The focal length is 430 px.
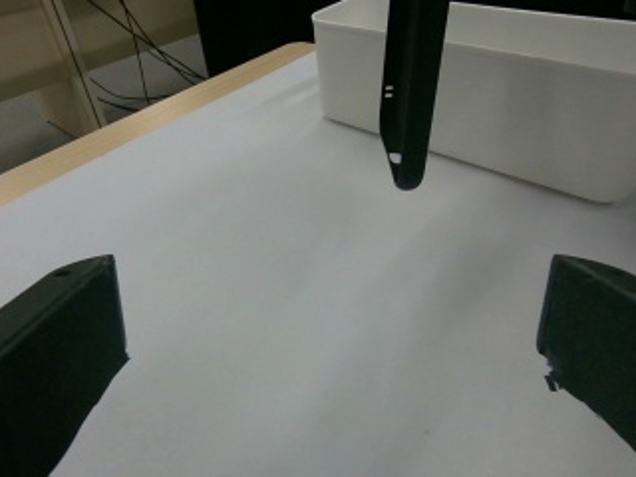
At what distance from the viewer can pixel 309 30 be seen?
1268 mm

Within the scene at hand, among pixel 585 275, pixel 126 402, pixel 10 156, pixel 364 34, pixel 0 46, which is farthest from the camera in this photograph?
pixel 10 156

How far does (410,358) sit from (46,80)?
1671 mm

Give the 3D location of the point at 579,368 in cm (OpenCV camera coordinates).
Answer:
(5.0, 2.5, 8.4)

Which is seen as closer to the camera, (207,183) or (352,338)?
(352,338)

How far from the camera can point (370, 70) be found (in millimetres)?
362

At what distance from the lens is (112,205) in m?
0.335

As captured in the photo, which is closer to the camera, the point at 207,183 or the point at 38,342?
the point at 38,342

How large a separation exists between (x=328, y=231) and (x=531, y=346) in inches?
5.65

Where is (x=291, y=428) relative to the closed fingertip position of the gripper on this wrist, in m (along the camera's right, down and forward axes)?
(-0.016, 0.081, 0.087)

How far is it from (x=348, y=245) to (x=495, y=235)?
103mm

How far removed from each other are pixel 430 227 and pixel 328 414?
0.158 meters

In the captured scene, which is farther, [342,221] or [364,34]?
[364,34]

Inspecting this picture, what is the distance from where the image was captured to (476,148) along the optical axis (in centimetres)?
34.9

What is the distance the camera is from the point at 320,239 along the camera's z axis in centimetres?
30.2

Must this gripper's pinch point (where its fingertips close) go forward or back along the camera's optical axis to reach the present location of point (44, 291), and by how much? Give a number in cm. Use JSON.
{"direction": "back", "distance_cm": 4.3}

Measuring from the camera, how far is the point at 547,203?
33.1 cm

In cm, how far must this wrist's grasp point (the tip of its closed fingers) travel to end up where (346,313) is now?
14.5

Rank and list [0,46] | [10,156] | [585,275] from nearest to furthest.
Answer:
[585,275], [0,46], [10,156]

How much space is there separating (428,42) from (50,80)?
5.476 feet

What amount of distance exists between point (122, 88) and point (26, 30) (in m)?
0.351

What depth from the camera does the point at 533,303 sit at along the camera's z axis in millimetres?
259

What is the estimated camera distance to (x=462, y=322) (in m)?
0.248

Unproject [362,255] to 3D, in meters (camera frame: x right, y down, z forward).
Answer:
(0.029, 0.011, 0.291)

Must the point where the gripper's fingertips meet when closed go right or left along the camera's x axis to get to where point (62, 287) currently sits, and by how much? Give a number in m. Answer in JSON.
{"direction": "left", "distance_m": 0.048}

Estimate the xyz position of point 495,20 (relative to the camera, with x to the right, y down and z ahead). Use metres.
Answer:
(0.161, -0.198, 0.398)

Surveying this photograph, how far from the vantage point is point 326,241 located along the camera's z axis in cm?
30.1
